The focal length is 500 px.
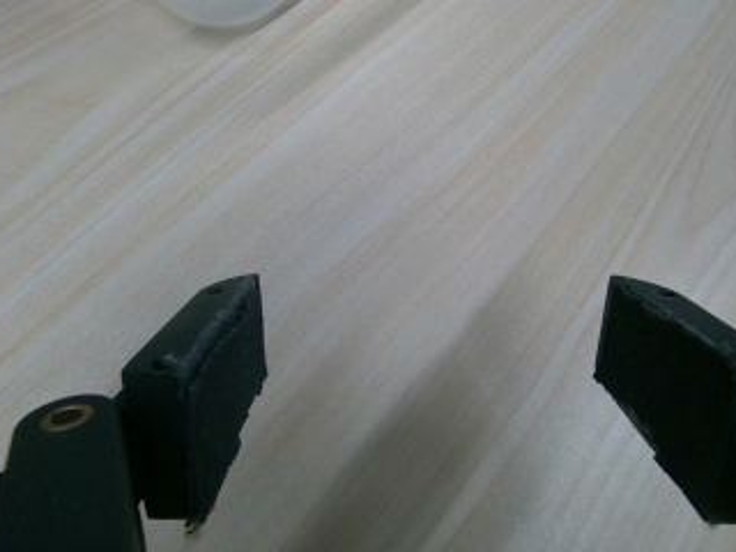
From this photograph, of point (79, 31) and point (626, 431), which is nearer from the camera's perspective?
point (626, 431)

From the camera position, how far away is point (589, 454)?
5.06 inches

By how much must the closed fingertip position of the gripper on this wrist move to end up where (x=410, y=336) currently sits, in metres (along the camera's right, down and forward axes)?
(-0.003, 0.009, 0.024)

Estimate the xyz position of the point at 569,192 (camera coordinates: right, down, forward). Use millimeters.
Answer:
(65, -27, 159)

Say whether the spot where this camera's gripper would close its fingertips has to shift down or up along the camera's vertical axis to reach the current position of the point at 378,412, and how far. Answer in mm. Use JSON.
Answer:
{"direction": "down", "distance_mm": 28}

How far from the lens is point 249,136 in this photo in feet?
0.517

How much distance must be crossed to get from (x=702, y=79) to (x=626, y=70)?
3.0 cm

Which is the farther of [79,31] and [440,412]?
[79,31]

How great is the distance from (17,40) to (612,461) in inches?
8.66

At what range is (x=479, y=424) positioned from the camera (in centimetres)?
13.0

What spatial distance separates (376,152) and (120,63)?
0.289 ft

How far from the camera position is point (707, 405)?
0.228ft

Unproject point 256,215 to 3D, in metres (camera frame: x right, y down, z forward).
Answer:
(-0.032, -0.018, 0.148)

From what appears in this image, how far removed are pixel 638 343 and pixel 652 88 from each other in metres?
0.137

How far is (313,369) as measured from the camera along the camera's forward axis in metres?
0.132

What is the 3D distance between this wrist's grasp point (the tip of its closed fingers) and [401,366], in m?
0.028

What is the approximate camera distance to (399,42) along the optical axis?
0.177 m

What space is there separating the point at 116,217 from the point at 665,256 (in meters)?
0.166

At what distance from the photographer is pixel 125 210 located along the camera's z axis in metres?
0.145

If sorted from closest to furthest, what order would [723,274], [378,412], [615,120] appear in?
[378,412], [723,274], [615,120]

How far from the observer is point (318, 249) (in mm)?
145

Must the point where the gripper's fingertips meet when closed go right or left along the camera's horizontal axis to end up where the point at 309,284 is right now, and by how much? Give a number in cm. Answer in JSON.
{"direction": "left", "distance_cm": 3.1}

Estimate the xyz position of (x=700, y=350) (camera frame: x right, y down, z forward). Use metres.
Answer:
(0.049, 0.011, 0.071)

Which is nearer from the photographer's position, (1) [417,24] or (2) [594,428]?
(2) [594,428]

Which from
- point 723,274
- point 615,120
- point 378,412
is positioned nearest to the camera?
point 378,412

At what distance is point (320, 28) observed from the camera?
17.7 cm

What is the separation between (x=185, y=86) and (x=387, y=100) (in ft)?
0.215
